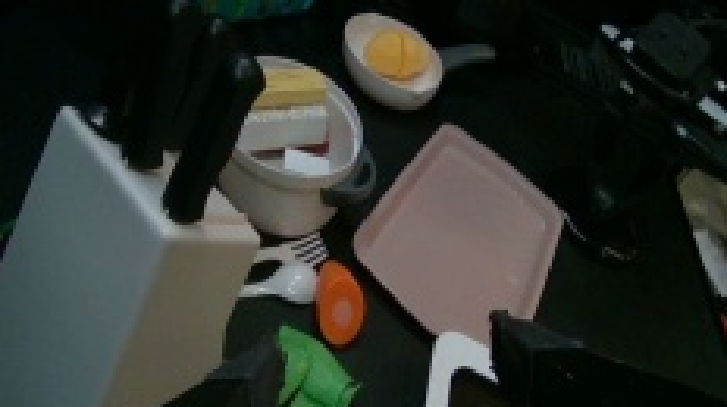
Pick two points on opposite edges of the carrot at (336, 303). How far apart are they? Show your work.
Actual size ≈ 3.9 cm
Endpoints: (314, 303), (365, 303)
Apparent size = 365 − 314 = 51 px
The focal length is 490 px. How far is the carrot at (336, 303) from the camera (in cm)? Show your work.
Distance = focal length × actual size ÷ apparent size = 490 × 3.9 ÷ 51 = 37.5 cm
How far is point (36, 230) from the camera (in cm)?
22.5
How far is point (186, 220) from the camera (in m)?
0.205
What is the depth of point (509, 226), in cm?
52.3
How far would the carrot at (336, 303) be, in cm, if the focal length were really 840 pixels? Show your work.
Distance = focal length × actual size ÷ apparent size = 840 × 3.9 ÷ 51 = 64.2 cm
